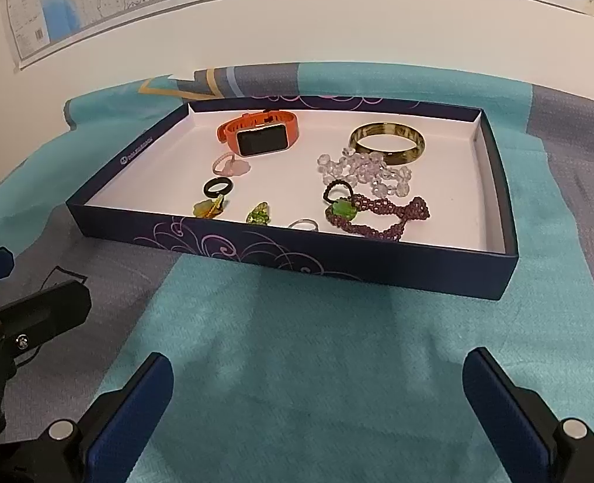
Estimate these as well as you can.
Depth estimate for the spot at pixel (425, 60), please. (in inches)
About 12.8 in.
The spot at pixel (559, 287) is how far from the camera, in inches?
About 6.2 in.
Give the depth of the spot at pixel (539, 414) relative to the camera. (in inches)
About 2.5 in.
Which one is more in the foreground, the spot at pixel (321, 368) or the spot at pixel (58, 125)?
The spot at pixel (321, 368).
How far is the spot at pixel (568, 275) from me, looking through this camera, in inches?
About 6.4 in.
